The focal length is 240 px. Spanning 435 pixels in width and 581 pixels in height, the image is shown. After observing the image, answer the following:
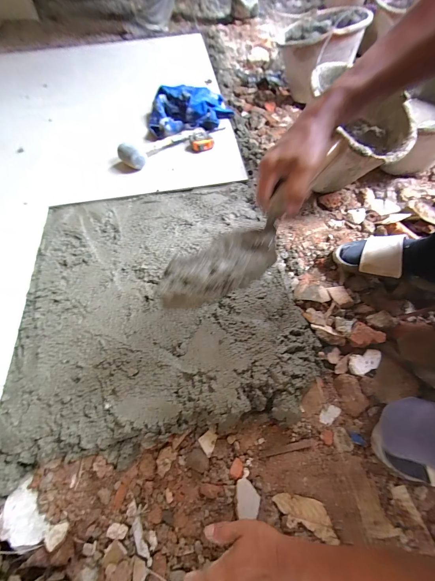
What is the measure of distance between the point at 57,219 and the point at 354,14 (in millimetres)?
1112

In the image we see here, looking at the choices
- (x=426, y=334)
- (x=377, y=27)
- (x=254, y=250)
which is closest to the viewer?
(x=254, y=250)

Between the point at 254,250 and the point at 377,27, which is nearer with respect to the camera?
the point at 254,250

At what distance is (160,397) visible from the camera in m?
0.462

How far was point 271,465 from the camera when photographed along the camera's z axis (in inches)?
17.50

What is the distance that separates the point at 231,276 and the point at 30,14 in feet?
8.557

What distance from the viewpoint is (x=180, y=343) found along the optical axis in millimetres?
514

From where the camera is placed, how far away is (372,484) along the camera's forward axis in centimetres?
42.1

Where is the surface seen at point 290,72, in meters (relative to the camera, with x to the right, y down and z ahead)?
(0.251, -0.745, 0.828)

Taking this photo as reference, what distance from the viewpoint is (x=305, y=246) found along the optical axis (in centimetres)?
64.3

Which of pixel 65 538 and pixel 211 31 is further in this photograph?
pixel 211 31

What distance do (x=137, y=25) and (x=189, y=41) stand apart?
0.299 meters

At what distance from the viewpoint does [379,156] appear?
52.7 cm

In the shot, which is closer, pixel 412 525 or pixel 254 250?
pixel 254 250

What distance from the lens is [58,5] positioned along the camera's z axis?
167.7 centimetres

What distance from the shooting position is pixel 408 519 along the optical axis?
15.59 inches

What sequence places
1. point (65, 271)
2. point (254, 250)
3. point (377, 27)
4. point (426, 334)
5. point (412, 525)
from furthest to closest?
point (377, 27) > point (65, 271) > point (426, 334) > point (412, 525) > point (254, 250)

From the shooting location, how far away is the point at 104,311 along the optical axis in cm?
54.8

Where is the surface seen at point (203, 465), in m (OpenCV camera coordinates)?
(-0.026, 0.311, 0.429)

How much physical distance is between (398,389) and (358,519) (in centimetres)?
22.8

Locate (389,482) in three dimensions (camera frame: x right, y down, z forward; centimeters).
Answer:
(30.1, 33.5, 42.2)

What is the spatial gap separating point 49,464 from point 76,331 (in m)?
0.243

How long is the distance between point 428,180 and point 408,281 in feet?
1.398
